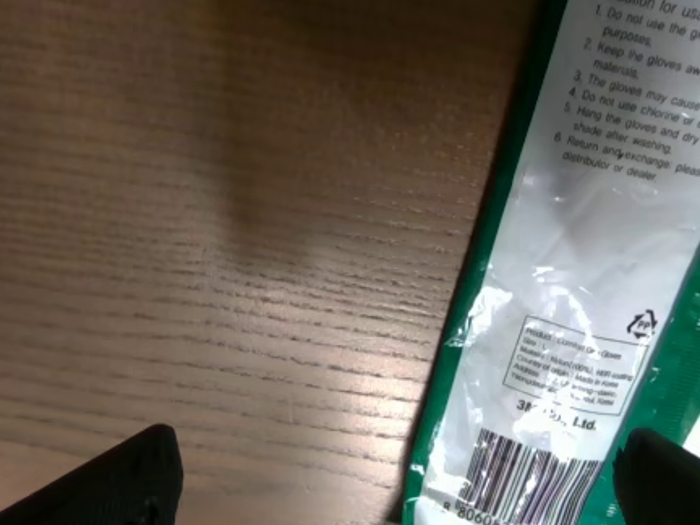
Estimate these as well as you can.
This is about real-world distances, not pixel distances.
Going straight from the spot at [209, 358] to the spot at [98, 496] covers 7.7 cm.
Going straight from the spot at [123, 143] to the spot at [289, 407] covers 8.4 cm.
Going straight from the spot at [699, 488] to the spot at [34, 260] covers 15.6 cm.
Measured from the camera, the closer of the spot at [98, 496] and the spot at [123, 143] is the spot at [98, 496].
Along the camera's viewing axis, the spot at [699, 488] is 6.5 cm out.
